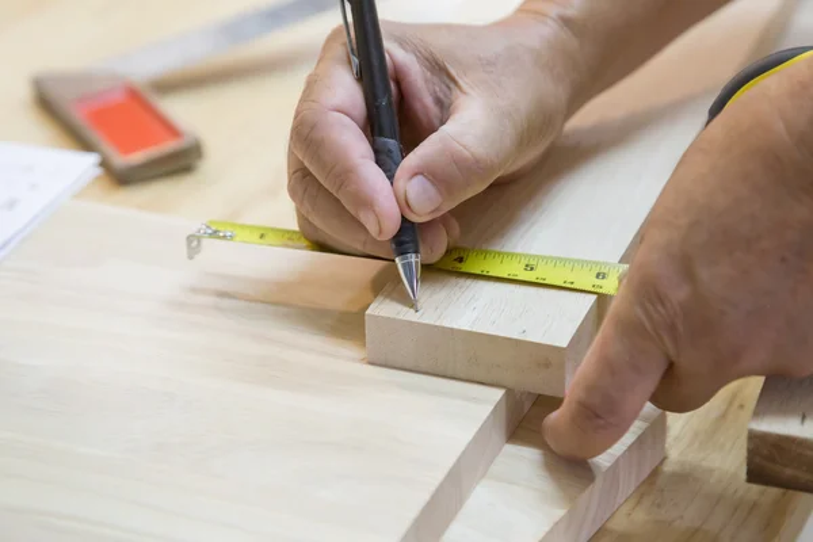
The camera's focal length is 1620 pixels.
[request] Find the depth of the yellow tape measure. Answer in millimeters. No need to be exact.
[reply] ~588 millimetres
